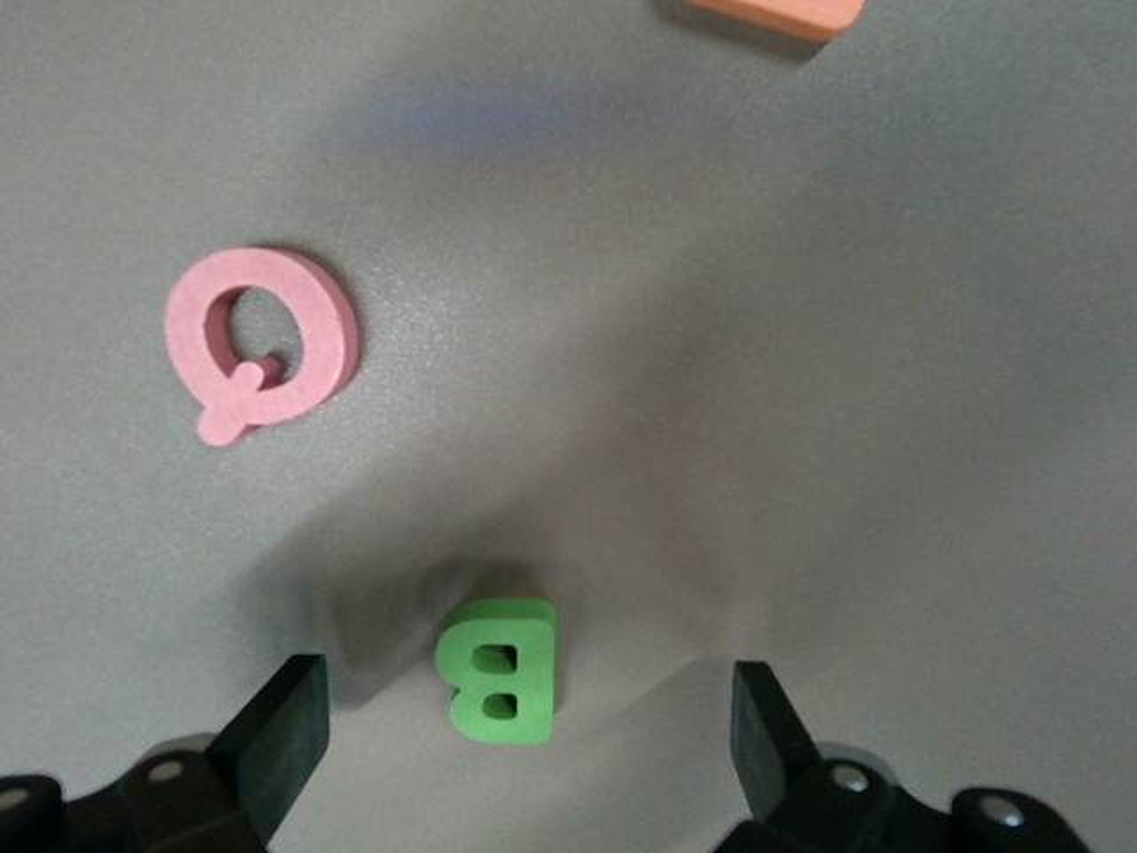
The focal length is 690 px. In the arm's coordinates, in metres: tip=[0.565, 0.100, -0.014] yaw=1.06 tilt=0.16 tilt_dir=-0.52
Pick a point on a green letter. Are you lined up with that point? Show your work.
Green letter: pixel (494, 649)
Going straight down, the gripper lands at: (530, 694)
Gap right in the picture ≈ -0.007 m
Gap up in the picture ≈ 0.018 m
Picture right, in the arm's axes = (cos(yaw), sin(yaw)) = (cos(1.06), sin(1.06)) = (0.489, 0.872)
Picture up, in the arm's axes = (-sin(yaw), cos(yaw)) = (-0.872, 0.489)
Move = gap right × picture right + gap up × picture up = -0.007 × (0.489, 0.872) + 0.018 × (-0.872, 0.489) = (-0.019, 0.003) m
Target = tip + move = (0.565, 0.100) + (-0.019, 0.003) = (0.546, 0.103) m
Distance to move = √((-0.019)² + 0.003²) = 0.019 m
Lined up (within 0.02 m)? 0.019 < 0.02, so yes
